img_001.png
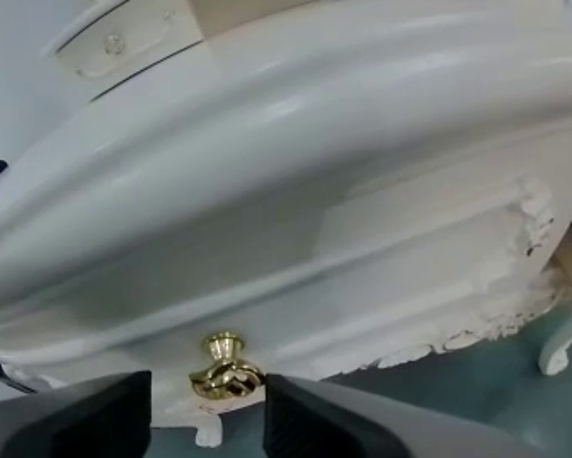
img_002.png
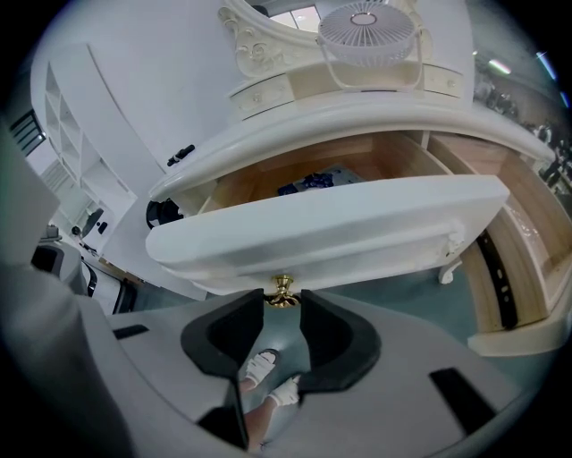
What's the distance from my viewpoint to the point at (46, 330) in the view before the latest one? 6.9 cm
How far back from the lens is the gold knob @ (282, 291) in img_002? 11.2 cm
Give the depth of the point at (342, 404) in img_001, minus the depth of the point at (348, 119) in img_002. -2.8 cm
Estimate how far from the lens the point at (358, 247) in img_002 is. 8.3 cm
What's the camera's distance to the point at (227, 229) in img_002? 10.0 cm
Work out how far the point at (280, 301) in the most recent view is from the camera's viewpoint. 11.0 cm
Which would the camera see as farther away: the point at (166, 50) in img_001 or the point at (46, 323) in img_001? the point at (166, 50) in img_001
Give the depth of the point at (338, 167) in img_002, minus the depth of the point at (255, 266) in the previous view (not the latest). 18.4 cm
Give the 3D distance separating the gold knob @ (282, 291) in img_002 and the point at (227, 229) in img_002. 7.0 cm
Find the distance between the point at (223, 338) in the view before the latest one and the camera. 9.4 cm
